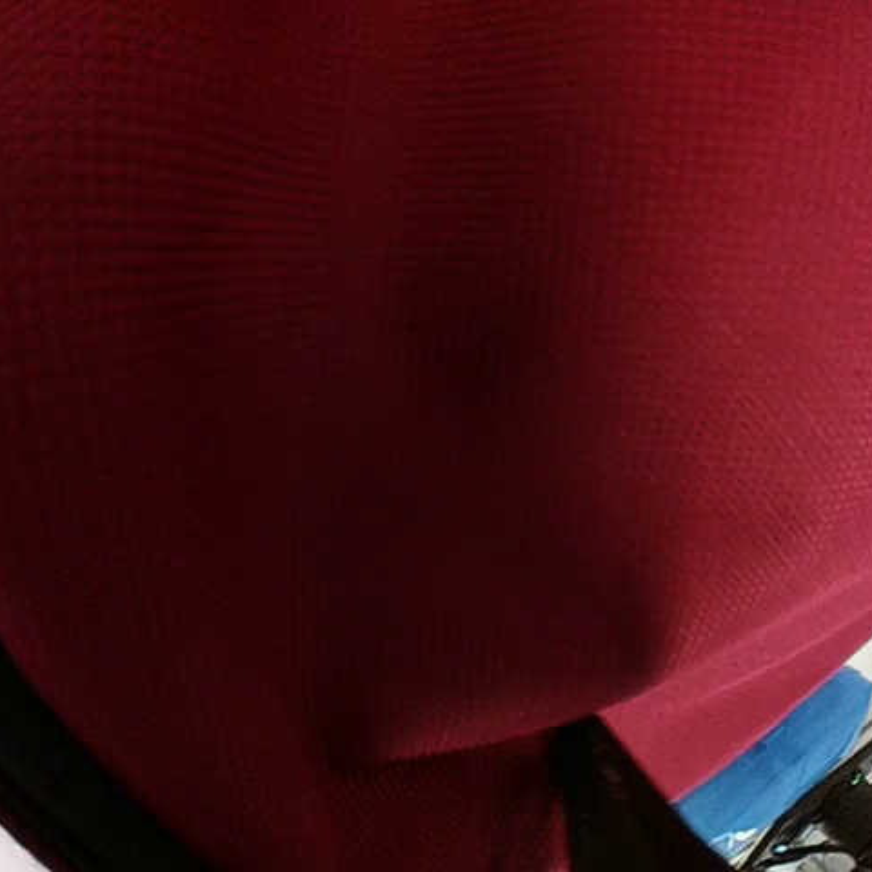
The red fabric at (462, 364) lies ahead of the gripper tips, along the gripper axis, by 1.2 centimetres.
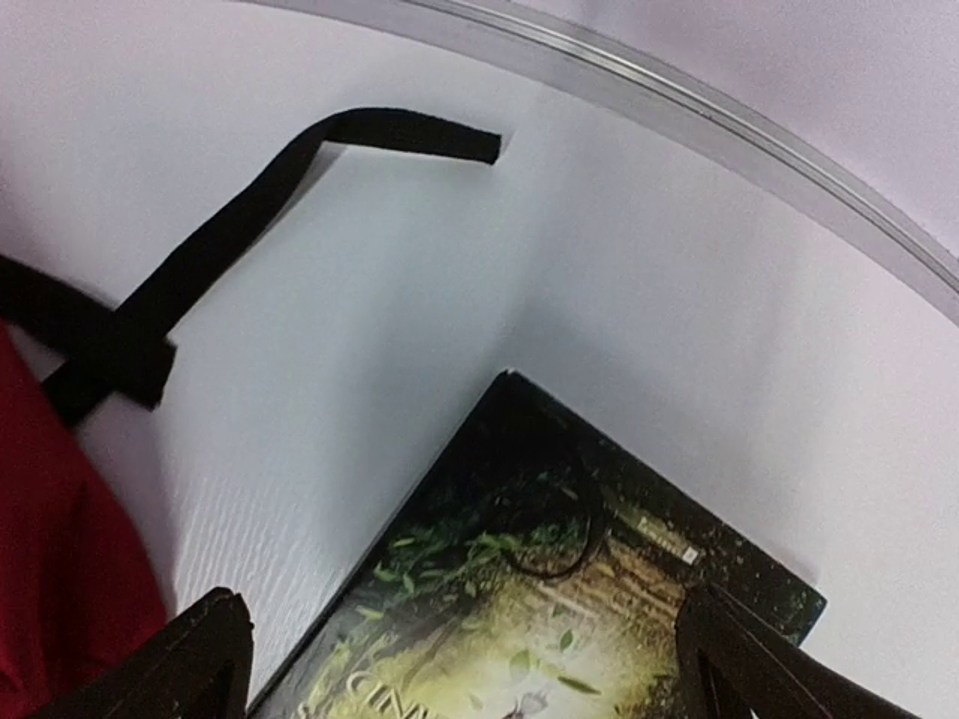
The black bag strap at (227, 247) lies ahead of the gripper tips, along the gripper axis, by 10.7 centimetres.
